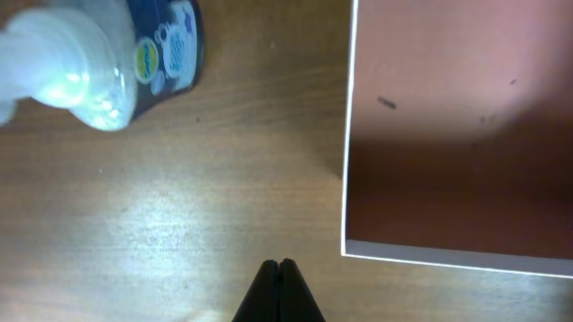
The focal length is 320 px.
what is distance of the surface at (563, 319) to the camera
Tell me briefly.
29.5cm, roughly.

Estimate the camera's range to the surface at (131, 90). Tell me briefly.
Estimated at 16.7cm.

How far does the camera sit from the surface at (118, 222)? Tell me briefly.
33.9cm.

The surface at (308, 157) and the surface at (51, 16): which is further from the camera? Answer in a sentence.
The more distant is the surface at (308, 157).

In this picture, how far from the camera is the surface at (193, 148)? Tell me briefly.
Looks like 28.5cm.

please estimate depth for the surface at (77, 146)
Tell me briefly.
30.6cm from the camera.

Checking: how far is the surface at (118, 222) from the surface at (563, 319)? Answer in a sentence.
That's roughly 44.4cm.

